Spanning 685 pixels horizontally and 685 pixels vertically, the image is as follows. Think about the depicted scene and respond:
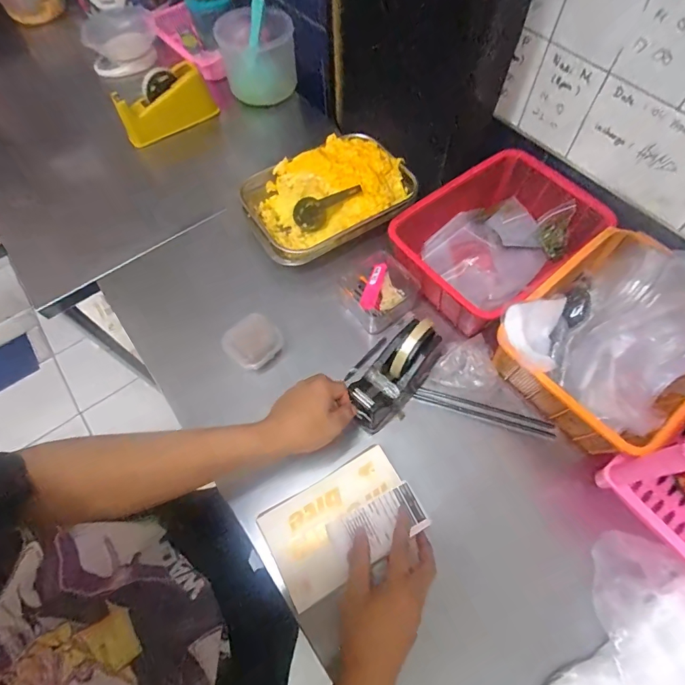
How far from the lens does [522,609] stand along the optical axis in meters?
0.485

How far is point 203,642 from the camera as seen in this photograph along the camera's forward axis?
1.245ft

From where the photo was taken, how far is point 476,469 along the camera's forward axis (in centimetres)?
55.6

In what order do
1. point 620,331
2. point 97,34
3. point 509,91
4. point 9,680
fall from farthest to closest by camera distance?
point 97,34, point 509,91, point 620,331, point 9,680

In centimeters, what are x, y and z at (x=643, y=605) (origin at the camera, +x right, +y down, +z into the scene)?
(33.3, 29.1, 44.2)

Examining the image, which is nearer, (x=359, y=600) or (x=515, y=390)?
(x=359, y=600)

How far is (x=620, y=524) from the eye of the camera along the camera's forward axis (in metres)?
0.491

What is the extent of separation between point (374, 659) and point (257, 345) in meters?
0.399

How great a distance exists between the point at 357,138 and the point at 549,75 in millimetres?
333

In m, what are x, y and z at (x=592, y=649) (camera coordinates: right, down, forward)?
(0.276, 0.340, 0.442)

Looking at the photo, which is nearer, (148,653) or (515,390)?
(148,653)

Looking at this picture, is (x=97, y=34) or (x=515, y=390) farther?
(x=97, y=34)

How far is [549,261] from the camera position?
676 millimetres

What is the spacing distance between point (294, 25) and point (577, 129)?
618 millimetres

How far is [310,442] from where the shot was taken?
1.447 ft

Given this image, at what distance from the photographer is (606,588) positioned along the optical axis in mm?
442

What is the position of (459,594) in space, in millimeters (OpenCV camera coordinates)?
(151, 326, 518)

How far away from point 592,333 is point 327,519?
16.77 inches

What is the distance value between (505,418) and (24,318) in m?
1.920

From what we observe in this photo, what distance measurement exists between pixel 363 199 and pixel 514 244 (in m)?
0.271

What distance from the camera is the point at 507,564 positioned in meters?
0.514

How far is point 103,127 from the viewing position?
58.13 inches

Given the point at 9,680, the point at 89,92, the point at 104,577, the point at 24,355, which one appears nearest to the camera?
the point at 9,680
